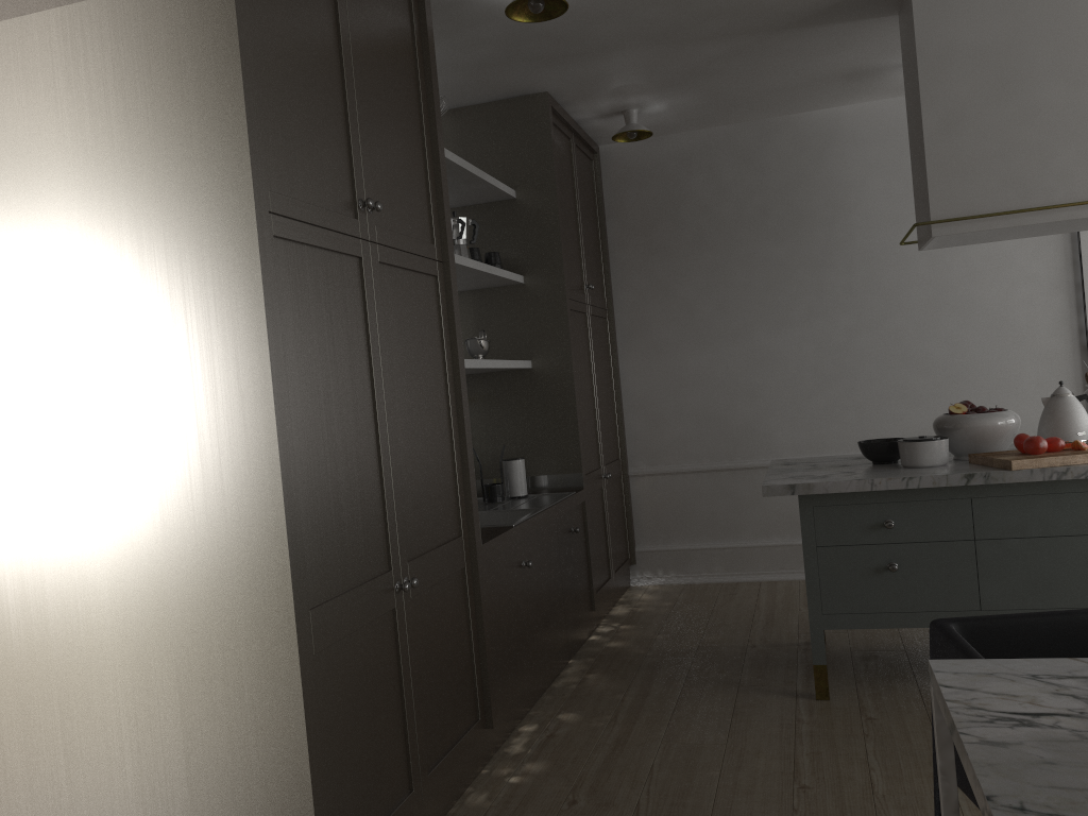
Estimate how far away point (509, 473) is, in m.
3.844
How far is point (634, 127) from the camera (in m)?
4.413
